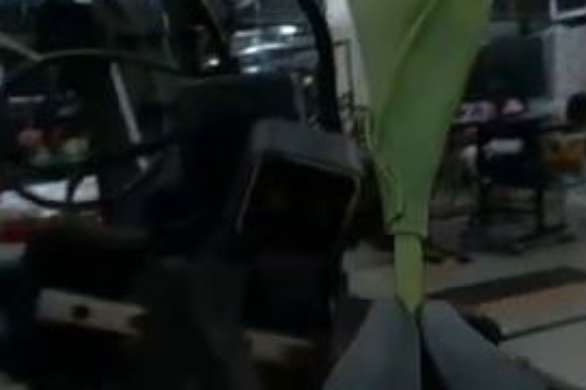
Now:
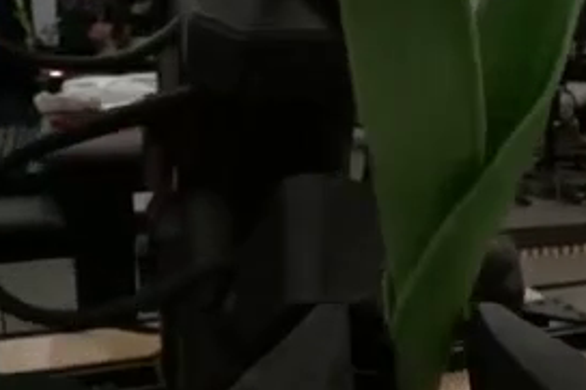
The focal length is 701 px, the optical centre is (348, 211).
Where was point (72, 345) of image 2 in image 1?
out of view
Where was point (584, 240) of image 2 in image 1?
[527, 289]
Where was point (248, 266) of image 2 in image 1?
[198, 341]
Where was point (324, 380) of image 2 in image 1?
on the gripper
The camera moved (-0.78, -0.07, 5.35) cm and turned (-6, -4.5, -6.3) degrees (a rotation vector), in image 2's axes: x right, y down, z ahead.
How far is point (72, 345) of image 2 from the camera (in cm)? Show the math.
Same point in image 1: out of view, so can't triangulate
Depth by eye ≈ 60.8 cm
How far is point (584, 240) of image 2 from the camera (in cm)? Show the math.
Same point in image 1: (527, 289)
Lens distortion: small
With the camera's turn undone = (527, 289) rotated by (6, 4.5, 6.3) degrees = (579, 239)
Disparity in x = 579 − 584 = -5 px, too small to triangulate
Depth by eye ≈ 370.8 cm
